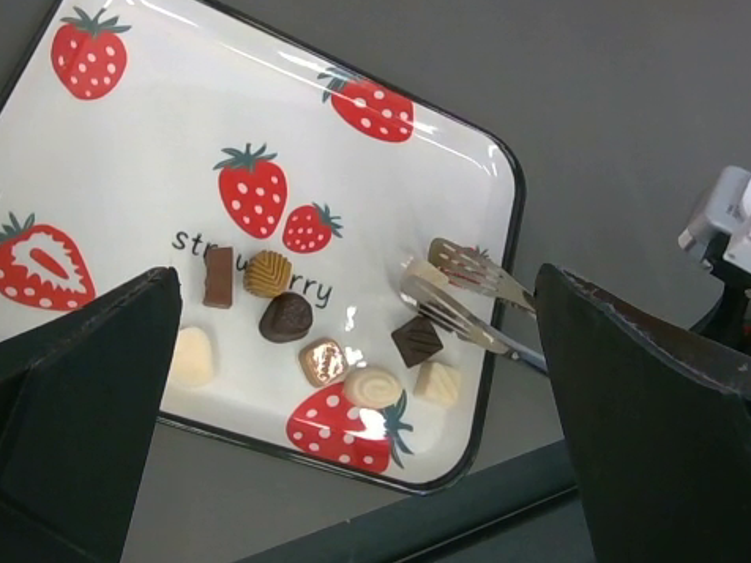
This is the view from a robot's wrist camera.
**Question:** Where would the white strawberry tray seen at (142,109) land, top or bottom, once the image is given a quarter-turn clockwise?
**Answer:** top

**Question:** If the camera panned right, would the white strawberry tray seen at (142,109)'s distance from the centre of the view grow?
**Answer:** yes

